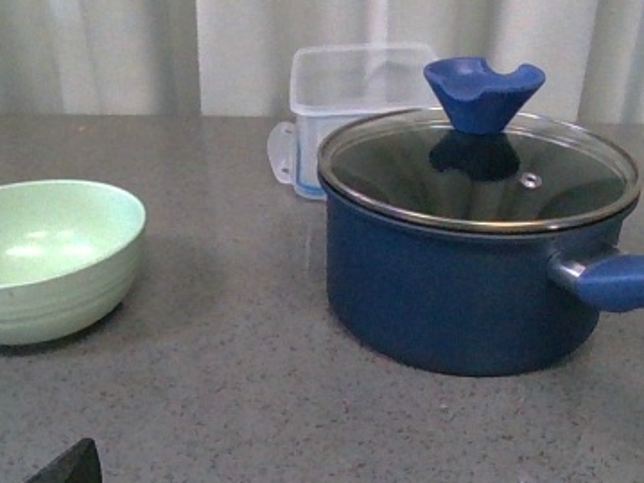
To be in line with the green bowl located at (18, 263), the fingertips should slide 19.3 cm to the left.
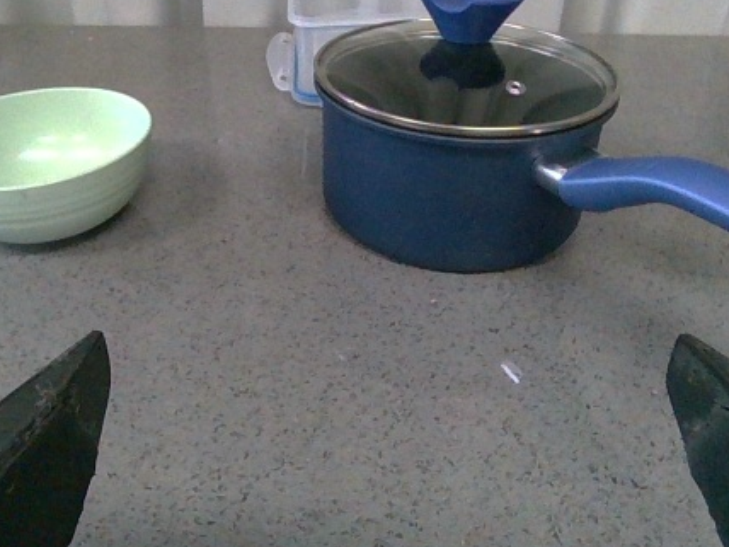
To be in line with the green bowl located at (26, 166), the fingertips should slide 19.6 cm to the left.
